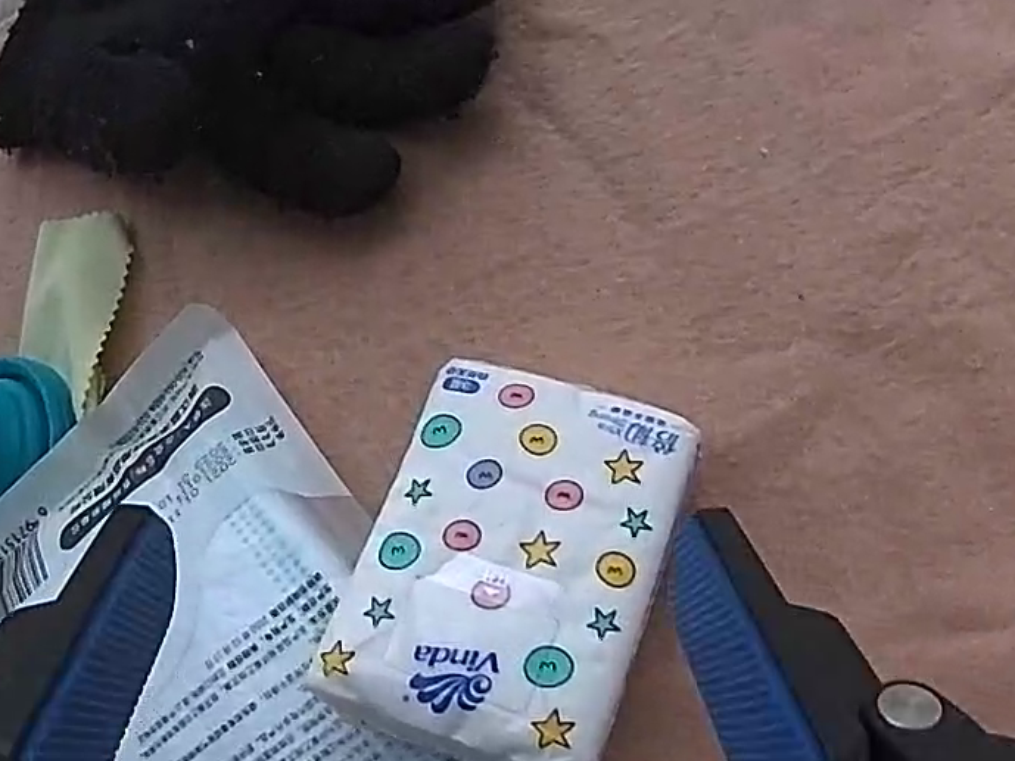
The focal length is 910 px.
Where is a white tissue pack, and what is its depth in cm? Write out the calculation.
Position in the image: (519, 582)
Edge pixels: (376, 518), (647, 616)
Size in the image = sqrt((647 - 376)^2 + (616 - 518)^2) = 288 px
Real size: about 5.2 cm
Distance = focal length * real size / size in the image = 910 * 5.2 / 288 = 16.4 cm
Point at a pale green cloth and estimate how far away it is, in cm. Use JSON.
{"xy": [77, 295], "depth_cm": 25.9}
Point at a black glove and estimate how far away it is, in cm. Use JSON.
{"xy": [268, 44], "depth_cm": 24.9}
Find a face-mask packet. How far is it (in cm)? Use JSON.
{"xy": [268, 736], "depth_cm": 17.1}
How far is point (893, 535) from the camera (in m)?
0.160
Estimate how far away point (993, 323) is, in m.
0.166
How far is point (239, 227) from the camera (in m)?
0.255
